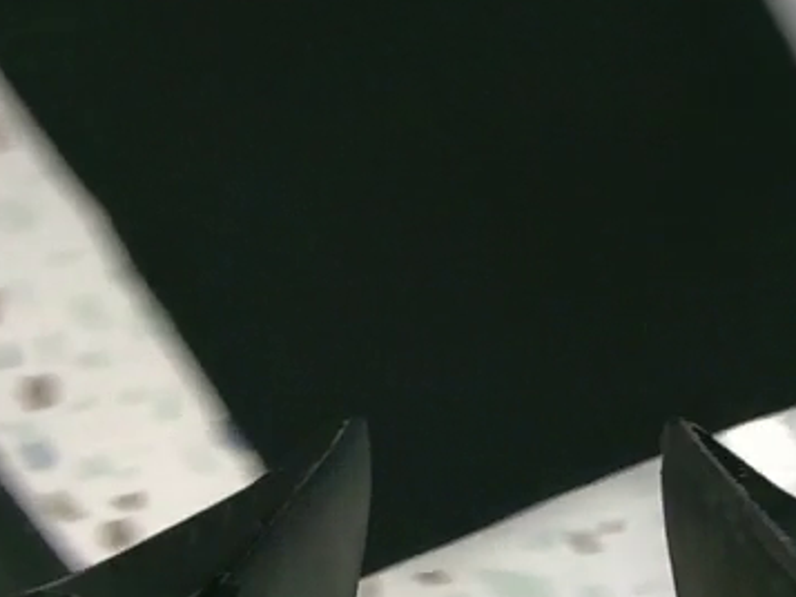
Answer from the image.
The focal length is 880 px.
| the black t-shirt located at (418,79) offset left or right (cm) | left by 3.0 |
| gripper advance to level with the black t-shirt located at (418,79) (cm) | 14.8 |
